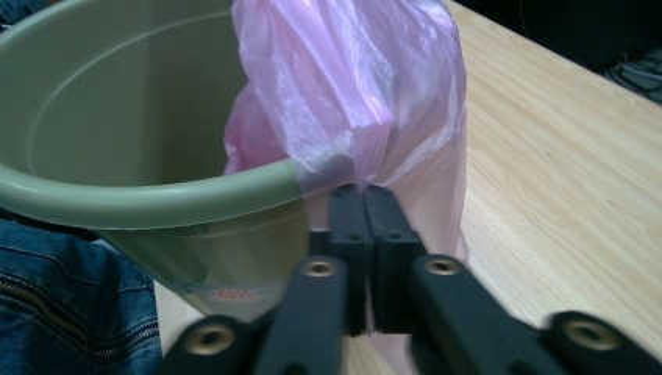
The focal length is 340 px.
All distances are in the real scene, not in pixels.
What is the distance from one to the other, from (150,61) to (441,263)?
243 millimetres

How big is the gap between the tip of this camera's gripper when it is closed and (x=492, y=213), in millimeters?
255

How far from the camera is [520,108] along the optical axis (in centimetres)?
42.5

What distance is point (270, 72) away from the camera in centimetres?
11.9

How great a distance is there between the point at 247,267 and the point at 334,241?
3.03 inches

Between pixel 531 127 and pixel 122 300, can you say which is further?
pixel 531 127

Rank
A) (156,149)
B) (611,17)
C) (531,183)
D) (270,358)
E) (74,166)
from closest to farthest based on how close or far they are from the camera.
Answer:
(270,358)
(74,166)
(156,149)
(531,183)
(611,17)

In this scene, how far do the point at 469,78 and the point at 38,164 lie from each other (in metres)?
0.480

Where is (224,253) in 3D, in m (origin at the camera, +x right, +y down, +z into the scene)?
(-0.043, 0.027, 0.137)

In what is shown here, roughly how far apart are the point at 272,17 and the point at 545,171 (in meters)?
0.339

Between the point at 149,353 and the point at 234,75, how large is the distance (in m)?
0.233

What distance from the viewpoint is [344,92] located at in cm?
10.8

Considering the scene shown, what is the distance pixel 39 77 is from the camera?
0.174 m

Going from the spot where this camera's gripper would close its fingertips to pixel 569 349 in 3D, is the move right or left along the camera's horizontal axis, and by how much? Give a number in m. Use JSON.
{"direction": "right", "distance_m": 0.027}

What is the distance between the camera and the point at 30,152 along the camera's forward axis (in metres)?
0.154

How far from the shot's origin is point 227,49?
257 mm

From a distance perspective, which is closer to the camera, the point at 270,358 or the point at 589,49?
the point at 270,358

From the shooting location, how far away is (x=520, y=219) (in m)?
0.315

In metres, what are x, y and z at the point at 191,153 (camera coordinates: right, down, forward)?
(-0.113, -0.027, 0.276)

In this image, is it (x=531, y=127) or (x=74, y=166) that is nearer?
(x=74, y=166)

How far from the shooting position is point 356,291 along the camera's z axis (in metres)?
0.075

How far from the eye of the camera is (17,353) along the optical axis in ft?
0.642

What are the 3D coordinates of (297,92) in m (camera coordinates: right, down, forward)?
(-0.011, -0.031, 0.112)

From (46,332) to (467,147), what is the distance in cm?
40.0

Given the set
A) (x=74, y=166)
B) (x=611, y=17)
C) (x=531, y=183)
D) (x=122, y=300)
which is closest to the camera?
(x=74, y=166)

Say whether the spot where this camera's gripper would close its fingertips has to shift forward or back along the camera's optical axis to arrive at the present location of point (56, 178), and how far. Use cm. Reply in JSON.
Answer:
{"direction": "forward", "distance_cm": 5.0}

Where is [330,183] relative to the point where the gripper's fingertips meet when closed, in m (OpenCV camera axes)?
(-0.009, -0.008, -0.013)
